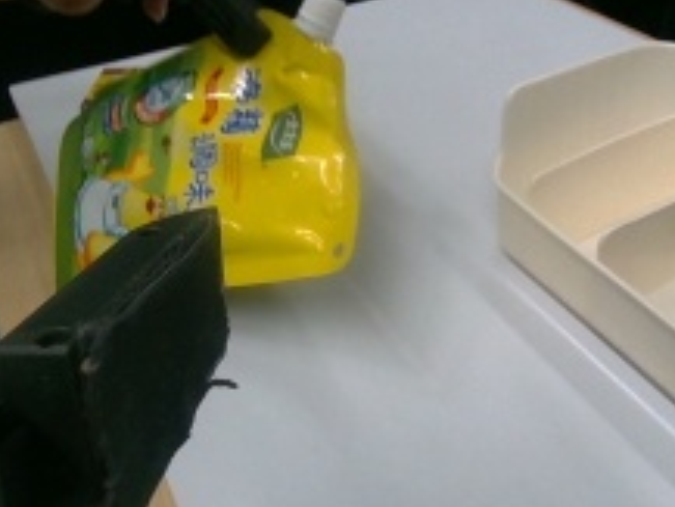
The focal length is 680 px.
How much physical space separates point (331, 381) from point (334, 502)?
61 millimetres

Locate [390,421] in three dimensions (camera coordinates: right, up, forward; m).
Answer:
(0.025, -0.075, 0.307)

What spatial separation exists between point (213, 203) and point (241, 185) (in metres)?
0.02

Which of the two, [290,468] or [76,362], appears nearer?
[76,362]

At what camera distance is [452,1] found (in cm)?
66.3

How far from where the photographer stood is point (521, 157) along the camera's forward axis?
0.36 metres

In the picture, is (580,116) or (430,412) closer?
(430,412)

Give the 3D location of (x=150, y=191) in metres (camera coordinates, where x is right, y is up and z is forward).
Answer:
(-0.094, 0.032, 0.358)

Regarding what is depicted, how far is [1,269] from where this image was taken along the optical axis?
1.415 feet

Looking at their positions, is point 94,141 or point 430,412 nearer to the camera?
point 430,412

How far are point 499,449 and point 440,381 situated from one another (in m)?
0.04

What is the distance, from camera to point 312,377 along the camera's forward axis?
0.33 meters

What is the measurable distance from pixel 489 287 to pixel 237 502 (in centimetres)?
16.5

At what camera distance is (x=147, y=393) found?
75mm

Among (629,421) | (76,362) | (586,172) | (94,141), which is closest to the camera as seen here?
(76,362)

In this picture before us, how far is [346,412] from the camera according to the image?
313 mm

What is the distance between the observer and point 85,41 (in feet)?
4.38

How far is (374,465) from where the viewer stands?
0.956 feet

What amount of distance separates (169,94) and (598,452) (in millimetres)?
280

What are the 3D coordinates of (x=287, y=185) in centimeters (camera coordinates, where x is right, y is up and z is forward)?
(-2.3, 3.3, 32.5)

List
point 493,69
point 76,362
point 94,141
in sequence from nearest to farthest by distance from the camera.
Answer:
point 76,362, point 94,141, point 493,69

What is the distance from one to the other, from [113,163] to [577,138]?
0.26 metres

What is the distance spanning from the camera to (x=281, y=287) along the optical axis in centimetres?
37.7
